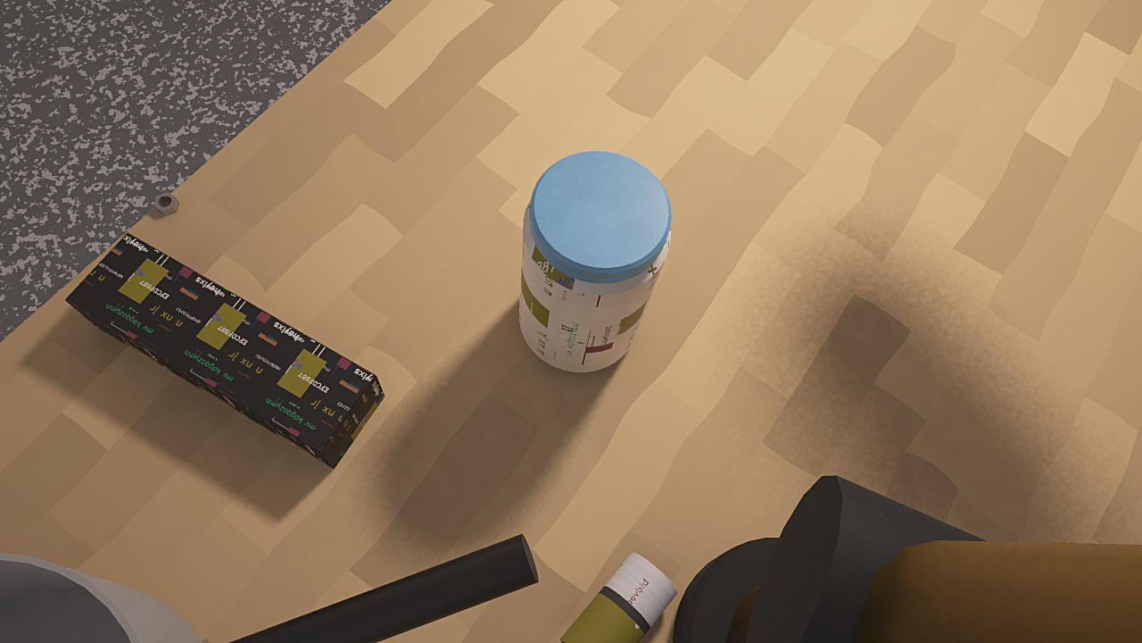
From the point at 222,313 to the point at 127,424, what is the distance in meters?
0.089

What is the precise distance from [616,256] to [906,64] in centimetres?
38.4

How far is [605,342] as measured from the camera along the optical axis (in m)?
0.469

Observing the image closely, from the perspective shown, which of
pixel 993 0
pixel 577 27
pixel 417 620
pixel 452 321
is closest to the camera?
pixel 417 620

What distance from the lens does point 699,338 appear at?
533 mm

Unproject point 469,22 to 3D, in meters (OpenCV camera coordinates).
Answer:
(-0.077, -0.228, 0.624)

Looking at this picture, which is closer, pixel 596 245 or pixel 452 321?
pixel 596 245

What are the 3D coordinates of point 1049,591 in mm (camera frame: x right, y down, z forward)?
(103, 58, 175)

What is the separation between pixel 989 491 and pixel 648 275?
10.69 inches

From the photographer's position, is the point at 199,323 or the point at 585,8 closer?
the point at 199,323

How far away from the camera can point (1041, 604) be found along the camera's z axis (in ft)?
0.572

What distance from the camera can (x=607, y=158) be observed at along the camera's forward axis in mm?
417

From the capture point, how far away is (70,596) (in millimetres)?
439

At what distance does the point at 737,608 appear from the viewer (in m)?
0.429

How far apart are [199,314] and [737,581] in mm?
337

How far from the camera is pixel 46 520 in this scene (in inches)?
18.01

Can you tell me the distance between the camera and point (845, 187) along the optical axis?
58.9cm
